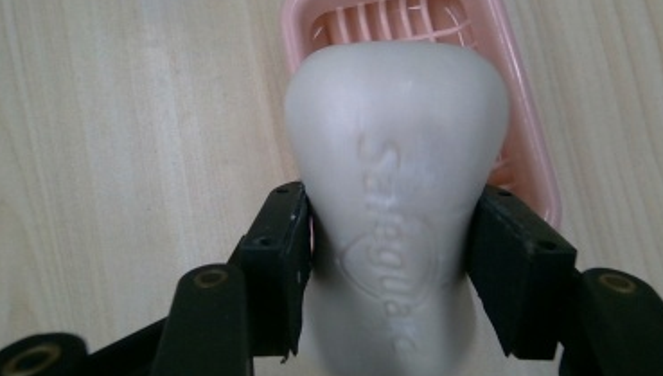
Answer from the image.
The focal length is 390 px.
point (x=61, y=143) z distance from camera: 17.5 centimetres
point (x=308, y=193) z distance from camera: 9.1 centimetres
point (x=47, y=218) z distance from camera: 17.3 centimetres
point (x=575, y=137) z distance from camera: 16.9 centimetres
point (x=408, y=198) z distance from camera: 8.0 centimetres
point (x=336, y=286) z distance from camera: 8.8 centimetres
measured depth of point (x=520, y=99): 14.1 centimetres
